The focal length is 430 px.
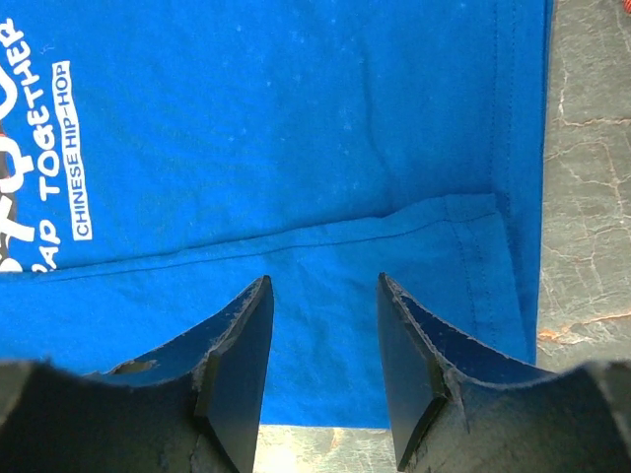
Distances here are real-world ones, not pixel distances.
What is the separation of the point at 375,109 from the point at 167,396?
156 millimetres

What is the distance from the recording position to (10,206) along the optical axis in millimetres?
246

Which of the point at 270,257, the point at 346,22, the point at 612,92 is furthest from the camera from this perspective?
the point at 270,257

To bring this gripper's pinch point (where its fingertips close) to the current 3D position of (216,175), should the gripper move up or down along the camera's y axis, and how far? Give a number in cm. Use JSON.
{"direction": "up", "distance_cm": 4.6}

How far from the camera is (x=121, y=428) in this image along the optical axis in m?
0.047

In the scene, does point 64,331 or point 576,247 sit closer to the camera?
point 576,247

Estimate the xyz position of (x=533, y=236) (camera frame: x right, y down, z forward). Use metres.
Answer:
(0.087, 0.000, 0.167)

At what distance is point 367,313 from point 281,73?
0.115 metres

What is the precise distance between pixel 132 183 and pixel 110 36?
0.073 meters

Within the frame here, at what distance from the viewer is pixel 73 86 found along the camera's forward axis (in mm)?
224

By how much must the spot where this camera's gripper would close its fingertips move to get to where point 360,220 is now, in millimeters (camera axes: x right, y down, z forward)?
(17, -24, 37)

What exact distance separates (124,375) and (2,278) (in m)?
0.238

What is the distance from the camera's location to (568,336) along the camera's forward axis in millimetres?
171

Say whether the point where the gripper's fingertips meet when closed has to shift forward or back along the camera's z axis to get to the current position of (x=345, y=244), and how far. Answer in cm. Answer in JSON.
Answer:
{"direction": "forward", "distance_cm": 4.1}

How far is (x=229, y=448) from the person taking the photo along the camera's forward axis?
0.263ft

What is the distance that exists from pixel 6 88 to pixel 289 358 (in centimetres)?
21.2

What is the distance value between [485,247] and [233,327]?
0.115 metres

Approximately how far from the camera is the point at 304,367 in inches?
7.94

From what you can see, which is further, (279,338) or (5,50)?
(5,50)

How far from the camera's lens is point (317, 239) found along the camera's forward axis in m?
0.194

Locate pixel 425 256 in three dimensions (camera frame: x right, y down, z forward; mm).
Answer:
(47, 9, 179)

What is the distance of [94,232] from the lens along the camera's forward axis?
231 mm

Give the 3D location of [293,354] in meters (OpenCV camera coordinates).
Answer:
(-0.010, 0.056, 0.203)

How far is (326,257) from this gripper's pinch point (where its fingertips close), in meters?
0.045

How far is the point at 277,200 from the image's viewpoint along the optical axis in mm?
199

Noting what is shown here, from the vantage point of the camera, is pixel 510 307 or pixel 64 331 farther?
pixel 64 331

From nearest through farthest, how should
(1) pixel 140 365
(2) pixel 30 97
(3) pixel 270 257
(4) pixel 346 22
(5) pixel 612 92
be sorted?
(1) pixel 140 365 < (5) pixel 612 92 < (4) pixel 346 22 < (3) pixel 270 257 < (2) pixel 30 97
